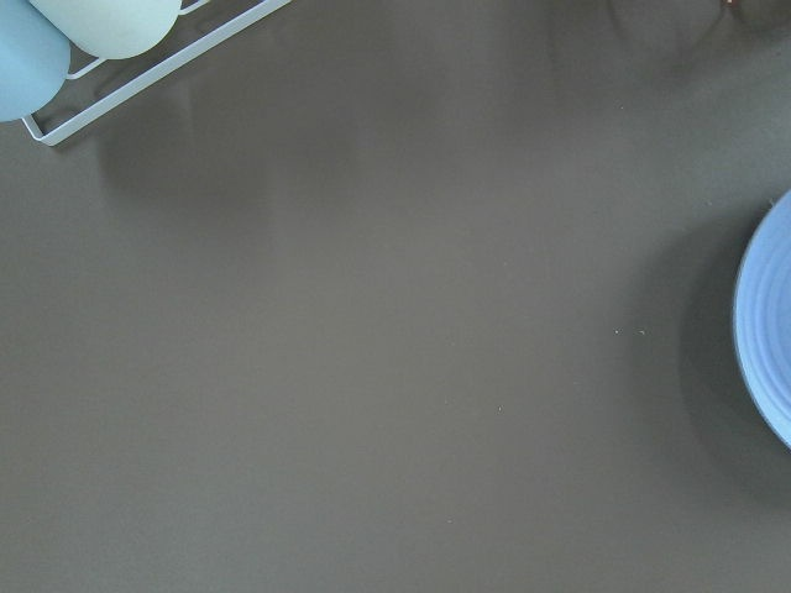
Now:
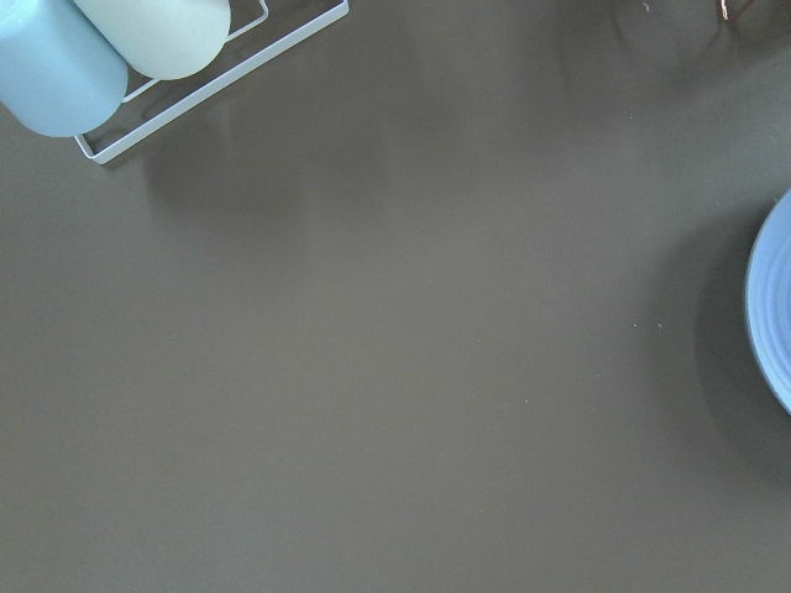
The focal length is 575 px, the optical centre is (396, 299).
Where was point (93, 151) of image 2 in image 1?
[42, 131]
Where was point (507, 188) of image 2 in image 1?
[487, 181]
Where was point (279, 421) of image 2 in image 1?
[242, 424]
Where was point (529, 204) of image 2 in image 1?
[510, 199]
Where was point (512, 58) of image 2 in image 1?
[497, 39]
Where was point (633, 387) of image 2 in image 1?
[612, 395]
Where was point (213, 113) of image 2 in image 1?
[172, 91]
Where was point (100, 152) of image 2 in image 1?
[49, 133]
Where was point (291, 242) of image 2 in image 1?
[255, 235]
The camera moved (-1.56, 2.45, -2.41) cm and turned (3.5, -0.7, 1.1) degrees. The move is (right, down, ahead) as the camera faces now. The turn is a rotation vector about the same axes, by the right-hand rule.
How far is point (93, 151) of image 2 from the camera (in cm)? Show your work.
In image 1: (42, 131)
Lens distortion: small
Without the rotation = (42, 131) rotated by (-3.5, 0.7, -1.1) degrees = (54, 176)
Disparity in x = 54 - 93 = -39 px
Pixels from centre = 54 - 396 = -342 px
Depth = (focal length * move right - pixels from centre * move ahead) / disparity = (575 * (-1.56) - (-342) * (-2.41)) / (-39) = (-897 - 824.22) / (-39) = -1721.22 / (-39) = 44.1 cm
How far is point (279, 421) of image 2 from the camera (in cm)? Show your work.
In image 1: (242, 424)
Lens distortion: small
Without the rotation = (242, 424) rotated by (-3.5, 0.7, -1.1) degrees = (250, 464)
Disparity in y = 464 - 421 = 43 px
Pixels from centre = 464 - 299 = 165 px
Depth = (focal length * move down - pixels from centre * move ahead) / disparity = (575 * 2.45 - 165 * (-2.41)) / 43 = (1408.75 - (-397.65)) / 43 = 1806.4 / 43 = 42.0 cm
